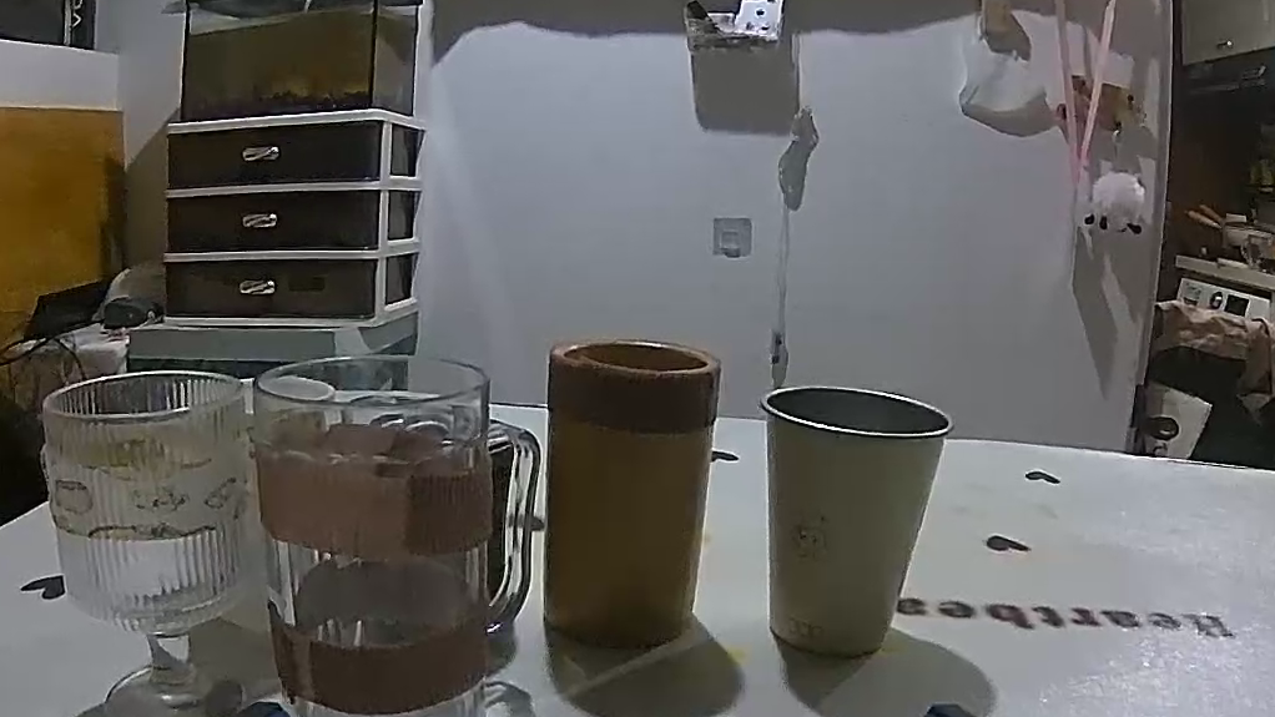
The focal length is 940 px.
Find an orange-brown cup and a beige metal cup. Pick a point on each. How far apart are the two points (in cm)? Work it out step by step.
Orange-brown cup: at (631, 409), depth: about 34.8 cm
Beige metal cup: at (853, 459), depth: about 34.1 cm
Difference in the image plane: about 8.5 cm
Depth difference = 34.8 - 34.1 = 0.7 cm
Straight-line distance = sqrt(difference in the image plane^2 + depth difference^2) = sqrt(8.5^2 + 0.7^2) = 8.5 cm
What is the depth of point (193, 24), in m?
1.070
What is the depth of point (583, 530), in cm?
36.8
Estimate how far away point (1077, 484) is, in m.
0.629
